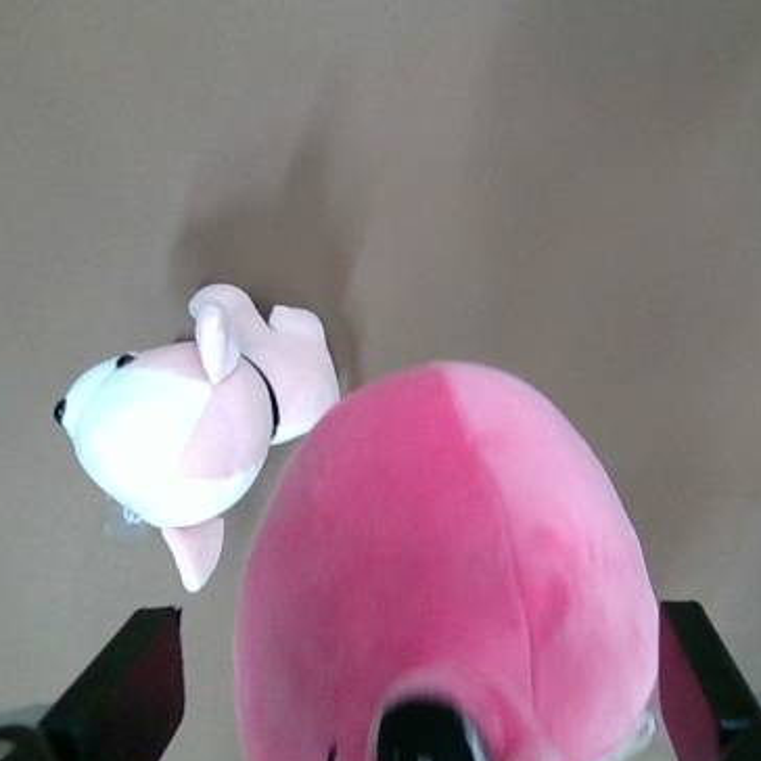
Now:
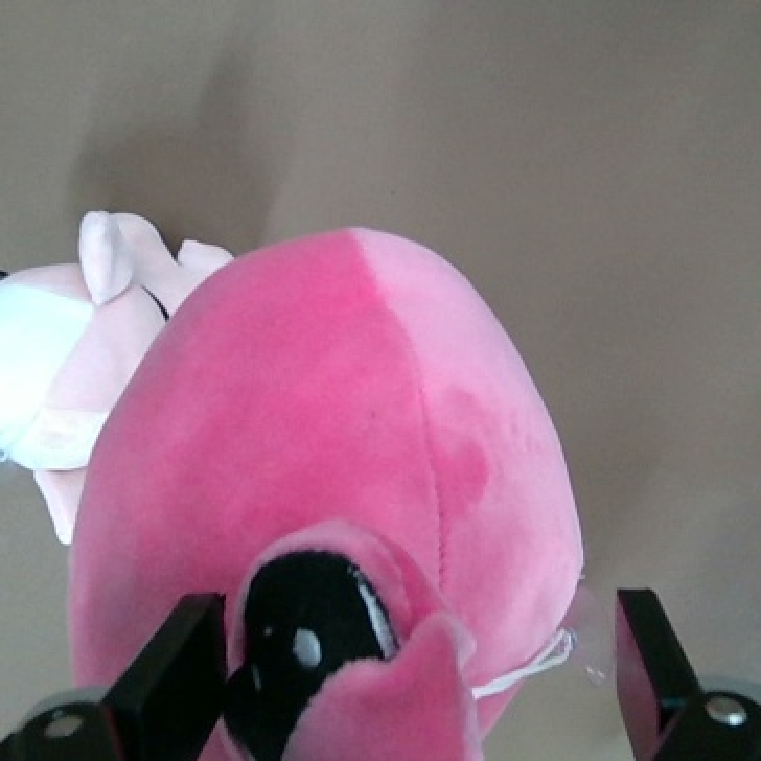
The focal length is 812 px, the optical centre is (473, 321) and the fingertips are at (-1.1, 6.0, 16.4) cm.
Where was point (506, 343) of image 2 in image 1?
[584, 458]
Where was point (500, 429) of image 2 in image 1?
[579, 557]
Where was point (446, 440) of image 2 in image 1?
[533, 578]
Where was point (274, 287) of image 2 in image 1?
[384, 436]
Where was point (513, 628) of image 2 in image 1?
[596, 726]
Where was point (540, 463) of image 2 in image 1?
[616, 578]
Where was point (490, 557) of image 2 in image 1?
[574, 672]
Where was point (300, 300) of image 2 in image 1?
[405, 450]
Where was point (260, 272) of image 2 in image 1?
[370, 417]
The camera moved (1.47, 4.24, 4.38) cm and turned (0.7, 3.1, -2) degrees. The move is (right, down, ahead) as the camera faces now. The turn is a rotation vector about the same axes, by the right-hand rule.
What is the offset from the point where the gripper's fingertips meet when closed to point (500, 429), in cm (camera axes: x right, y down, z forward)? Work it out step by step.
In image 1: (579, 557)
Lens distortion: small
Corrected for the turn = (579, 557) rotated by (-0.7, -3.1, 2) degrees = (526, 569)
Parallax in y = 569 - 429 = 140 px
Pixels from centre = 569 - 321 = 248 px
Depth = (focal length * move down - pixels from centre * move ahead) / parallax = (812 * 4.24 - 248 * 4.38) / 140 = (3442.88 - 1086.24) / 140 = 2356.64 / 140 = 16.8 cm
Right of the camera = (x - centre x) * depth / focal length = (500 - 473) * 16.8 / 812 = 0.6 cm
Down from the camera = (y - centre y) * depth / focal length = (429 - 321) * 16.8 / 812 = 2.2 cm
Offset = (right, down, depth) - fingertips = (0.6, 2.2, 16.8) - (-1.1, 6.0, 16.4) = (1.7, -3.8, 0.4) cm
Between the fingers? no
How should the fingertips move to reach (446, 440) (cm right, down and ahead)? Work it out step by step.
In image 1: (533, 578)
Lens distortion: small
Corrected for the turn = (533, 578) rotated by (-0.7, -3.1, 2) degrees = (480, 590)
Parallax in y = 590 - 440 = 150 px
Pixels from centre = 590 - 321 = 269 px
Depth = (focal length * move down - pixels from centre * move ahead) / parallax = (812 * 4.24 - 269 * 4.38) / 150 = (3442.88 - 1178.22) / 150 = 2264.66 / 150 = 15.1 cm
Right of the camera = (x - centre x) * depth / focal length = (446 - 473) * 15.1 / 812 = -0.5 cm
Down from the camera = (y - centre y) * depth / focal length = (440 - 321) * 15.1 / 812 = 2.2 cm
Offset = (right, down, depth) - fingertips = (-0.5, 2.2, 15.1) - (-1.1, 6.0, 16.4) = (0.6, -3.8, -1.3) cm
Between the fingers? no
